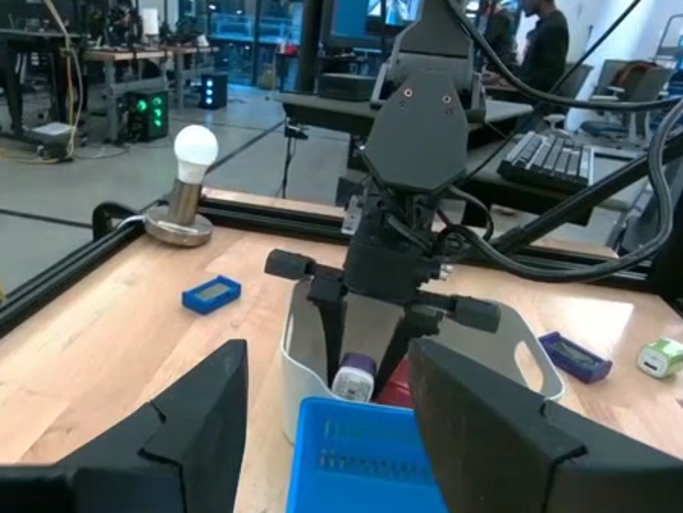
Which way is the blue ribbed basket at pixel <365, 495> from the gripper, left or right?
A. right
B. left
A. right
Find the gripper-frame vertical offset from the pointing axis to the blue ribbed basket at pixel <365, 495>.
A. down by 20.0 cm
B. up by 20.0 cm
A. down by 20.0 cm
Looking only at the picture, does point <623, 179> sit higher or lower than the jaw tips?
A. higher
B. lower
A. higher
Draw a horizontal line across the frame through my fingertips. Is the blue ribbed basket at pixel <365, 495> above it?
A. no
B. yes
A. no
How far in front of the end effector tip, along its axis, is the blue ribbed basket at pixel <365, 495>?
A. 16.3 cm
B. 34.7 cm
A. 16.3 cm
